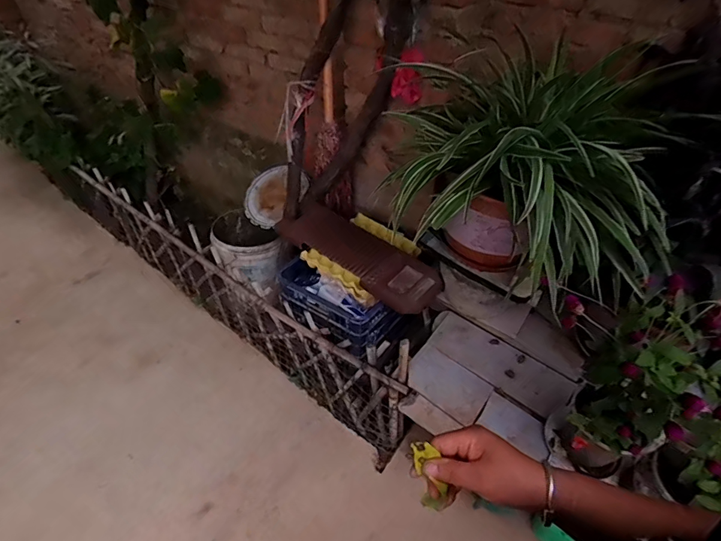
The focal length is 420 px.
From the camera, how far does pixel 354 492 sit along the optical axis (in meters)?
1.325

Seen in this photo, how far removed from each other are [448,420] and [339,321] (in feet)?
1.373

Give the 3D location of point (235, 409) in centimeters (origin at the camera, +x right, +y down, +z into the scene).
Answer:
(-44.7, 49.6, 148.1)

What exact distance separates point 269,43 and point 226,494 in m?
1.596

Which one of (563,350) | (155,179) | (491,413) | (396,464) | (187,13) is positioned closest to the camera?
(491,413)

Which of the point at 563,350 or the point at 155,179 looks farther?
the point at 155,179

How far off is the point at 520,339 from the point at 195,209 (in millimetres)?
1833

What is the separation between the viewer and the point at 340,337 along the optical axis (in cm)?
126.1

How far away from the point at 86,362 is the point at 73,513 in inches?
23.44

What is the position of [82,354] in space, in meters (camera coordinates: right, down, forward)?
(-1.111, 0.336, 1.659)

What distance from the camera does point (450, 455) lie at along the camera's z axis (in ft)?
1.372

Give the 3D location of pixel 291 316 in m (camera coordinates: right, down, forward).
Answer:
(-0.221, 0.146, 1.325)

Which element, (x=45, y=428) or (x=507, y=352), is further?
(x=45, y=428)

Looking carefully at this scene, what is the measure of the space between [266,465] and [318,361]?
0.372 m

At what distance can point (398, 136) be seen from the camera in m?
1.318

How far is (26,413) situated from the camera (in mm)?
1491

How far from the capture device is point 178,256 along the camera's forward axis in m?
1.745

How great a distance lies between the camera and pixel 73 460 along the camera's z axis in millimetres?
1343

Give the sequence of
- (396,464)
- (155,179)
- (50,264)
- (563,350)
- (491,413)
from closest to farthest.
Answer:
1. (491,413)
2. (563,350)
3. (396,464)
4. (50,264)
5. (155,179)

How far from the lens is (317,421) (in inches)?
57.25

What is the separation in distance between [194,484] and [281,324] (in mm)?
555

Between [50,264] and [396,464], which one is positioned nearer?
[396,464]

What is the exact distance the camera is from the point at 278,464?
53.16 inches
